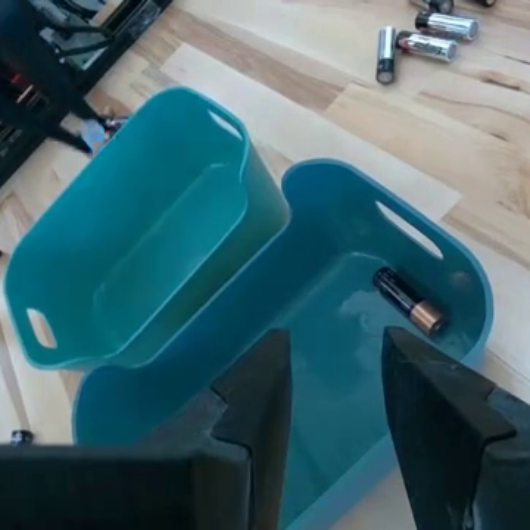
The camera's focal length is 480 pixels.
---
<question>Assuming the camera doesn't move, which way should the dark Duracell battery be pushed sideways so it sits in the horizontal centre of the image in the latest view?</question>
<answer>Left</answer>
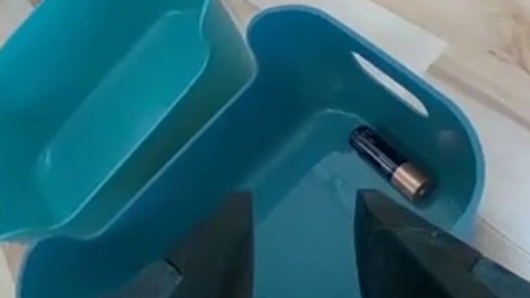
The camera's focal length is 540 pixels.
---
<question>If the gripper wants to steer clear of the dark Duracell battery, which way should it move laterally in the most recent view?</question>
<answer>Left</answer>
